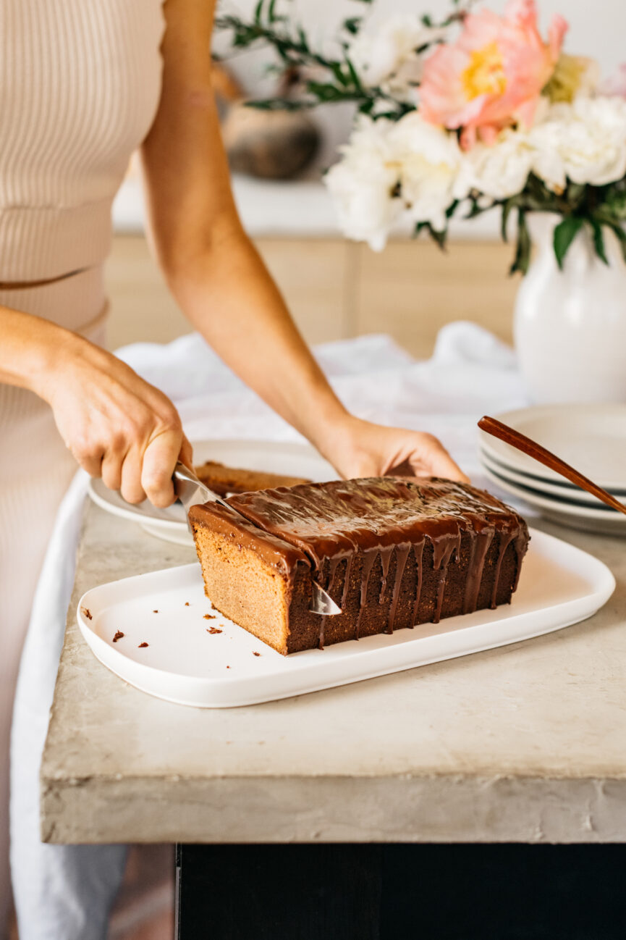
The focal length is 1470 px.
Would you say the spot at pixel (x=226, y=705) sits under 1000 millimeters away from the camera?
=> Yes
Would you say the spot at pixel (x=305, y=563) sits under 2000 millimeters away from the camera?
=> Yes
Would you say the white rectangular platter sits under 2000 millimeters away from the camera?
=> Yes
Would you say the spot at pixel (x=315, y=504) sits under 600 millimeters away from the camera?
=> No
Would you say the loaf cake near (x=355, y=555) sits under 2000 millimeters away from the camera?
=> Yes
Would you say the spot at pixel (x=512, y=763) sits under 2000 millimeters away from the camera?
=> Yes
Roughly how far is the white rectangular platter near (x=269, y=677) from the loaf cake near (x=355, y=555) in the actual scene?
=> Close to 103 millimeters.
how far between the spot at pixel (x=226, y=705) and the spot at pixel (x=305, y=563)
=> Close to 101 millimeters.
